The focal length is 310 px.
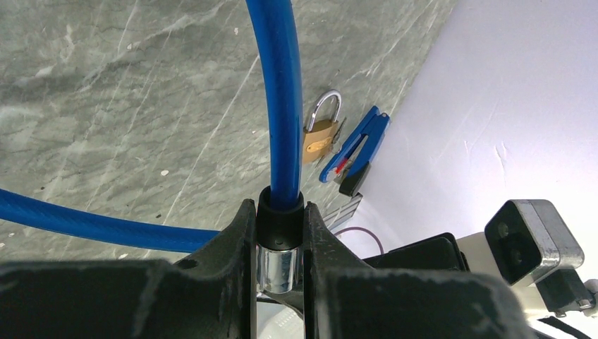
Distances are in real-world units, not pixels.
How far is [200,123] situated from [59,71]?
10.7 centimetres

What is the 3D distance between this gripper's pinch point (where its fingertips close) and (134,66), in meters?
0.137

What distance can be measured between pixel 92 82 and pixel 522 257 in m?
0.272

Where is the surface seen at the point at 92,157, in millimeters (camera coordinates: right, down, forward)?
(-141, -9, 207)

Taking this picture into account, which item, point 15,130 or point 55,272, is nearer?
point 55,272

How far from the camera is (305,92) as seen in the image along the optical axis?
343 mm

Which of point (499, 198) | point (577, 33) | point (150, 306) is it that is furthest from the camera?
point (499, 198)

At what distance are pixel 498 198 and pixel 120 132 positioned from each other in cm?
63.0

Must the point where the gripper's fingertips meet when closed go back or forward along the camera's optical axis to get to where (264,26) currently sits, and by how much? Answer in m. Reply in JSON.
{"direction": "back", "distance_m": 0.064}

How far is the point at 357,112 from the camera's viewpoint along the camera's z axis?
472mm

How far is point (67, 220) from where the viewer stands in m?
0.138

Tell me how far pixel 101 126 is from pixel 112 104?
17mm

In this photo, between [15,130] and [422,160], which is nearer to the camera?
[15,130]

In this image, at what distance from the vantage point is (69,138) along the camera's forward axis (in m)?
0.189

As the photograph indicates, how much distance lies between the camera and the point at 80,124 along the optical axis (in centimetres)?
18.9

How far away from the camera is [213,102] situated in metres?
0.256

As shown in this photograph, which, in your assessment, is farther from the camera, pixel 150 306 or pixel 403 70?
pixel 403 70

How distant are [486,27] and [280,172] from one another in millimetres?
591

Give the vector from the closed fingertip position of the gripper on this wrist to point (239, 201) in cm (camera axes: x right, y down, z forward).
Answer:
(-6.6, 2.0, 22.5)

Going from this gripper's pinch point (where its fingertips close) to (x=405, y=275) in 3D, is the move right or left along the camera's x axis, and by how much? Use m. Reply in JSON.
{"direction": "right", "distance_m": 0.018}

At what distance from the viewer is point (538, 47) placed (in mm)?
493

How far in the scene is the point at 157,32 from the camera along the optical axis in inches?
7.49

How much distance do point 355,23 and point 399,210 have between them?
0.493 m

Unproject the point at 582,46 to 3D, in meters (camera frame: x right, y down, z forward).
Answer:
(0.434, -0.190, 0.461)

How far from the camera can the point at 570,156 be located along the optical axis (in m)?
0.496

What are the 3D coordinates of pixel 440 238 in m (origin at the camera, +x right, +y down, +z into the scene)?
(0.096, 0.045, 0.204)

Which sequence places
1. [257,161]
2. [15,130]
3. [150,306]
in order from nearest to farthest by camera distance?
[150,306] < [15,130] < [257,161]
